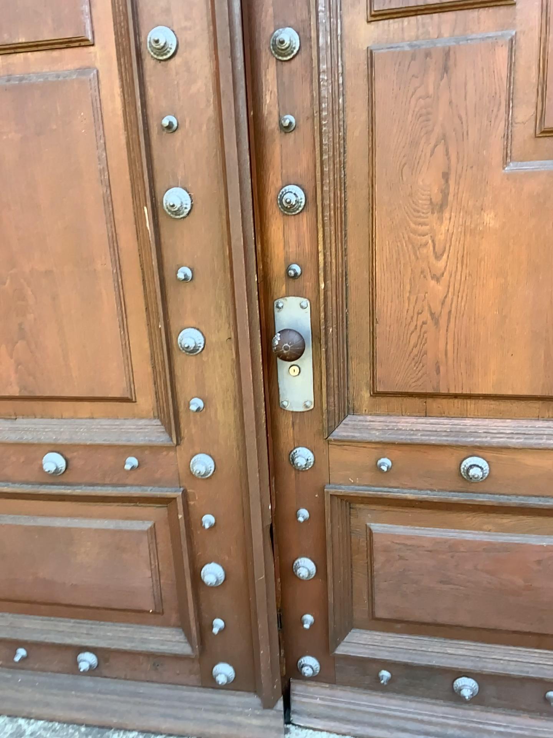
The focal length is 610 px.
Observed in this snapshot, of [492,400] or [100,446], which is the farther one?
[100,446]

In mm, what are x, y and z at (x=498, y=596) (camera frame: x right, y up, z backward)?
(531, -561, -1460)

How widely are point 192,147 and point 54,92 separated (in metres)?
0.32

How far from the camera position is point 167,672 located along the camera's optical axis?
5.40 feet

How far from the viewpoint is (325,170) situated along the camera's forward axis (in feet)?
4.24

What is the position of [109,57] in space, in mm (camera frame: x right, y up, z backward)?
(-341, 624, -1263)

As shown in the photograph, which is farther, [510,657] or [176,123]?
[510,657]

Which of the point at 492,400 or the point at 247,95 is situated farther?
the point at 492,400

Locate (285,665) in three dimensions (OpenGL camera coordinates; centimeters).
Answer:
(3, -82, -165)

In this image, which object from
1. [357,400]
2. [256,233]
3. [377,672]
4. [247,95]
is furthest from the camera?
[377,672]

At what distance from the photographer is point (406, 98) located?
1229 mm

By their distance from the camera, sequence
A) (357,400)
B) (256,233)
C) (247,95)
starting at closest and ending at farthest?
(247,95) → (256,233) → (357,400)

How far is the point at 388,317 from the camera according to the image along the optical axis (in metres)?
1.36

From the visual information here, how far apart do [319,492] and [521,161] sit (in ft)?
2.81

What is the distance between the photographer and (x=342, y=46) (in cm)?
123

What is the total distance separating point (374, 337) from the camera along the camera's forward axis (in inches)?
54.3

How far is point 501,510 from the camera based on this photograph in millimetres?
1395

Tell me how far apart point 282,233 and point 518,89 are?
1.78 feet

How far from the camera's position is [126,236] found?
135 centimetres

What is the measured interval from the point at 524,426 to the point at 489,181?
0.53 meters

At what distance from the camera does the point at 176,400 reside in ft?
4.74

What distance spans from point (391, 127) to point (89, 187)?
2.16 ft

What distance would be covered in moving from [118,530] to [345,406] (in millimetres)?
671
